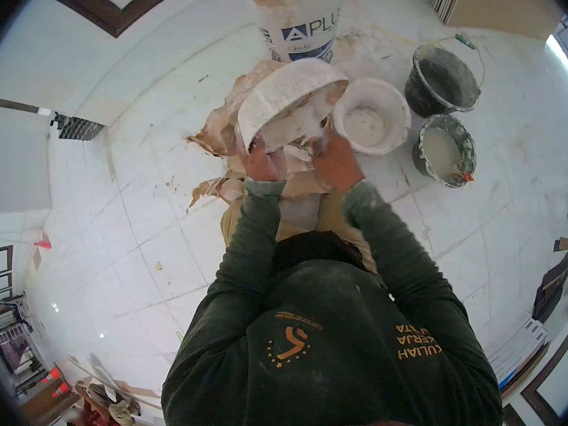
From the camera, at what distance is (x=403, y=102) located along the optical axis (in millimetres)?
561

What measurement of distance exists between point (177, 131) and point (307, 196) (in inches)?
25.30

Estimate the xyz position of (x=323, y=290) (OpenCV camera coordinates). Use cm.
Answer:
(6.1, 12.2, 32.6)

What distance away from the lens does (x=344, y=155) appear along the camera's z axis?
1.061ft

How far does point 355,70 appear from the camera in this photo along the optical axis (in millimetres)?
713

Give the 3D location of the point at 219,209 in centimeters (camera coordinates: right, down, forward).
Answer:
(-26.0, -1.2, 86.0)

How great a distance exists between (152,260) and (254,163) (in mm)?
883

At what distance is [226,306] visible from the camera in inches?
11.72

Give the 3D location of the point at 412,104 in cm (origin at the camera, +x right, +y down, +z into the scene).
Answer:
(50.6, -43.0, 68.4)

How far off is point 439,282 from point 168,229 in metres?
0.97

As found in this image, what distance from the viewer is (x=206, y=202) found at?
2.661ft

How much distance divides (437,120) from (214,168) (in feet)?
2.80

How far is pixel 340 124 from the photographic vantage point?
62.2 centimetres

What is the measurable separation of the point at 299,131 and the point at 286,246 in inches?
9.84

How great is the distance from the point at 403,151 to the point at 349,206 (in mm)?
599

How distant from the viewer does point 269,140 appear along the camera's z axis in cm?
35.3

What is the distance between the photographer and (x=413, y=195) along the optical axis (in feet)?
2.38

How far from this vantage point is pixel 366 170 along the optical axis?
79.0cm
